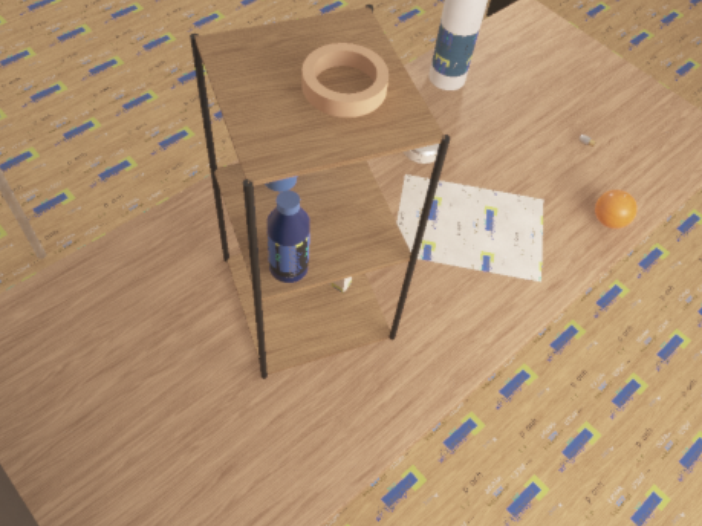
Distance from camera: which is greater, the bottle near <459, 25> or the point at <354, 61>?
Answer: The bottle near <459, 25>
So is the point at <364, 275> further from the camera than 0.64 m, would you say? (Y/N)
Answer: Y
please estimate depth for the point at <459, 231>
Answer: 1.37 m
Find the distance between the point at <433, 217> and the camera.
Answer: 1.39 m
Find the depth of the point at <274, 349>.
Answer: 1.19 m
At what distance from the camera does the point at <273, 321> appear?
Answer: 1.22 m
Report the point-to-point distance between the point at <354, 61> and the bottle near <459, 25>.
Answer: 0.69 m
